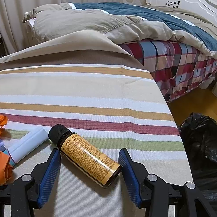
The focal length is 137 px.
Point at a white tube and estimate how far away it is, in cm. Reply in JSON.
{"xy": [30, 143], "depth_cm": 12.2}
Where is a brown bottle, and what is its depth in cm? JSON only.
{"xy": [87, 155], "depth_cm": 10.3}
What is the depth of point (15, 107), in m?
0.166
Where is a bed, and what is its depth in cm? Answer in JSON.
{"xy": [134, 24], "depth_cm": 31.1}
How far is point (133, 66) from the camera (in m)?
0.219
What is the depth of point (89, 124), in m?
0.145
